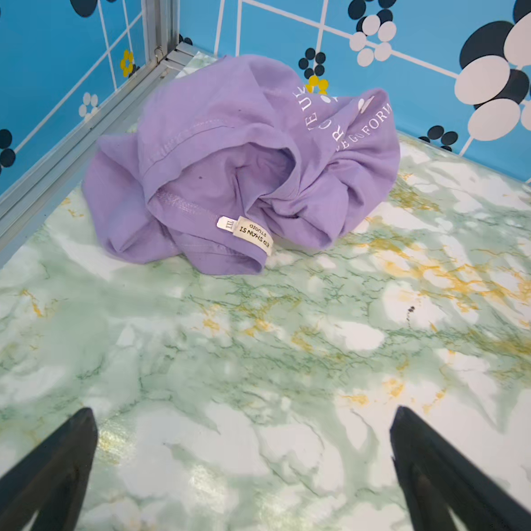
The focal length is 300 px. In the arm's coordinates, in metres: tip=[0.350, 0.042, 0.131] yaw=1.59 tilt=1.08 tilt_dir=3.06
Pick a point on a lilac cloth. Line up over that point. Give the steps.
Lilac cloth: at (239, 144)
Where the gripper would land: (200, 450)
Error right in the image: about 0.010 m
Error up in the image: about 0.177 m
Image right, in the arm's axes = (cos(yaw), sin(yaw)) = (cos(1.59), sin(1.59)) = (-0.019, 1.000)
Image up, in the arm's axes = (-sin(yaw), cos(yaw)) = (-1.000, -0.019)
Move = error right * image right + error up * image up = 0.010 * (-0.019, 1.000) + 0.177 * (-1.000, -0.019) = (-0.177, 0.007) m
Goal = tip + move = (0.350, 0.042) + (-0.177, 0.007) = (0.173, 0.049) m
Distance to move = sqrt((-0.177)^2 + 0.007^2) = 0.177 m
Lined up before the move (within 0.02 m)? 0.177 >= 0.02, so no
